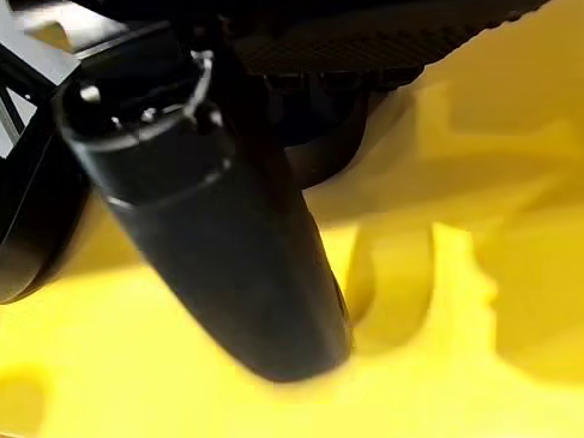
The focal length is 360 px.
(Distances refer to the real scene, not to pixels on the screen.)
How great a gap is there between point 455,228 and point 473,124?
0.149 ft

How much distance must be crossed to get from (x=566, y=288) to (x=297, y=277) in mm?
83

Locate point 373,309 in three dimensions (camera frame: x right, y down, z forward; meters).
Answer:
(0.028, 0.031, 0.124)

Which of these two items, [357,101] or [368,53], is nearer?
[368,53]

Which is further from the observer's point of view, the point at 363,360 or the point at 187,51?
the point at 363,360

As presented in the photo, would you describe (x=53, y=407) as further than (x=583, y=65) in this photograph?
Yes

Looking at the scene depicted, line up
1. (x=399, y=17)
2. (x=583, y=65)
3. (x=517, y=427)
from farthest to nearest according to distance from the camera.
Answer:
(x=583, y=65)
(x=517, y=427)
(x=399, y=17)

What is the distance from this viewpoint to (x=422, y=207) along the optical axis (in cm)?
13.1

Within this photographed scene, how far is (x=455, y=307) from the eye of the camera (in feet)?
0.364

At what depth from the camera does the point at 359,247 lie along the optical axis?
138mm

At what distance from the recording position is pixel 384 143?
157 mm

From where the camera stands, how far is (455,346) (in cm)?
10.6

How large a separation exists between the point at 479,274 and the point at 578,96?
73 mm

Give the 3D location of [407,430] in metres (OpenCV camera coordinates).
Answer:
(0.033, 0.060, 0.103)

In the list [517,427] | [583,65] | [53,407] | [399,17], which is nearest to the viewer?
[399,17]

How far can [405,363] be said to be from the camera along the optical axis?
11.2cm

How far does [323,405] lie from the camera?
0.403ft

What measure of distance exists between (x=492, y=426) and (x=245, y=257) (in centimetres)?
8.1

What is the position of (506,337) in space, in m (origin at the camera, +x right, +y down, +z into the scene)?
(0.060, 0.033, 0.100)

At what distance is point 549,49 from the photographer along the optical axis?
0.136m

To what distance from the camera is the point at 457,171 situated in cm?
13.0

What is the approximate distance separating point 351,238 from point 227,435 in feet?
0.271
